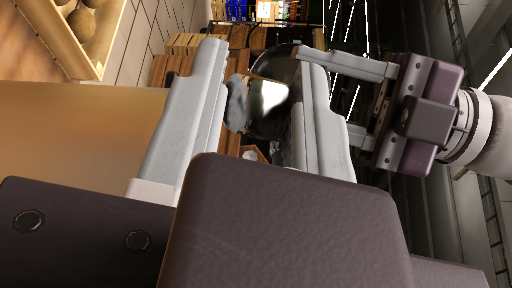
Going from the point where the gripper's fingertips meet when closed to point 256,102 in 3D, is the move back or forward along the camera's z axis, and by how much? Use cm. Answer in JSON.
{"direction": "back", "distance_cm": 2.5}

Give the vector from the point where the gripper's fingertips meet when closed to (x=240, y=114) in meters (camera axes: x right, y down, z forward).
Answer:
(-0.005, 0.015, -0.024)

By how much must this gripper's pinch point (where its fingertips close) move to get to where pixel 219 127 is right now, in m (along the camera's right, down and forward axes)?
(-0.010, 0.020, -0.045)

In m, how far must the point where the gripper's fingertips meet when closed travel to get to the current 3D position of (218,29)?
5.20

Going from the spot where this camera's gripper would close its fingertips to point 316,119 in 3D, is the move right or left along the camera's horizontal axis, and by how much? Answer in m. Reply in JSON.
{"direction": "right", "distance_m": 0.018}

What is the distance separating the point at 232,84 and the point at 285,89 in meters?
0.02

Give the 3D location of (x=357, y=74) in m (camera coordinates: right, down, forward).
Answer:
(0.082, -0.056, 0.321)

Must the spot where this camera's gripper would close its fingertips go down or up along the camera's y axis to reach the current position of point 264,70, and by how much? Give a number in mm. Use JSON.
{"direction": "up", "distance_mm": 53}

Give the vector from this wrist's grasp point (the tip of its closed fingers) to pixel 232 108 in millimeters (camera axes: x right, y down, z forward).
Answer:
(-8, 13, -22)

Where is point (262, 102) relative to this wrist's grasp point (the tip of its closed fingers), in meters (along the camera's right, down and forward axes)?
(0.002, 0.011, -0.025)

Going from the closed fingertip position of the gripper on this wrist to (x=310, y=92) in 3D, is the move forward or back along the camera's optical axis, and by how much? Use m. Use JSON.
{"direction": "back", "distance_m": 0.022}

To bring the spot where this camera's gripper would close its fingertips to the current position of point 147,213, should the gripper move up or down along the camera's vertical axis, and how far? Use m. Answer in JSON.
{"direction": "down", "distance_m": 0.037}

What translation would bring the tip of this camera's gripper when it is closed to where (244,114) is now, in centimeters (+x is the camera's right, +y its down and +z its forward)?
(-0.4, 1.5, -2.4)

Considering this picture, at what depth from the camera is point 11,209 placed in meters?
0.07

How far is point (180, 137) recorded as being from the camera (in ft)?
0.33

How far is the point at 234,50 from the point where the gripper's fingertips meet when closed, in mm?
4796

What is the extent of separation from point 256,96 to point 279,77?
30.5cm

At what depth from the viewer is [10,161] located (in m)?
0.32

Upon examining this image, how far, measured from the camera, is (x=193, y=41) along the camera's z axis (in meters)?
3.82
